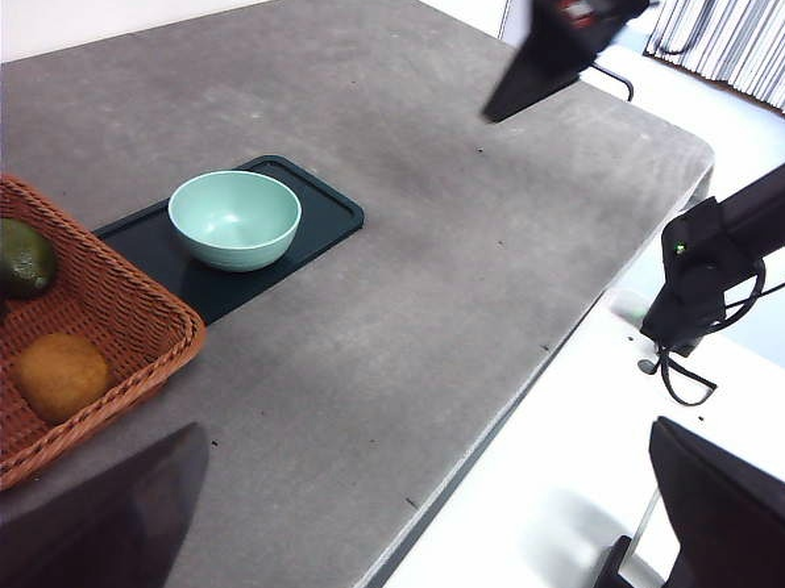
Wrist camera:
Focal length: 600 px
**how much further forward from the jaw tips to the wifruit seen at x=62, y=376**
Around 26.8 cm forward.

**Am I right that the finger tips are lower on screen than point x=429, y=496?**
No.

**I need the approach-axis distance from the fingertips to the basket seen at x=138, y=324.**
Still 34.5 cm.

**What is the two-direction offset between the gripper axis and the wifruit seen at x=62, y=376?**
The gripper should go 25.9 cm left and 13.1 cm down.

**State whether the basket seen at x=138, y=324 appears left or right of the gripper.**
I'd say left.

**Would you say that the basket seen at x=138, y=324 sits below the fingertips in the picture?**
No.

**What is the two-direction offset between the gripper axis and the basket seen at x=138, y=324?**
The alignment correction needed for the basket seen at x=138, y=324 in the tool frame is 23.9 cm left and 12.5 cm down.

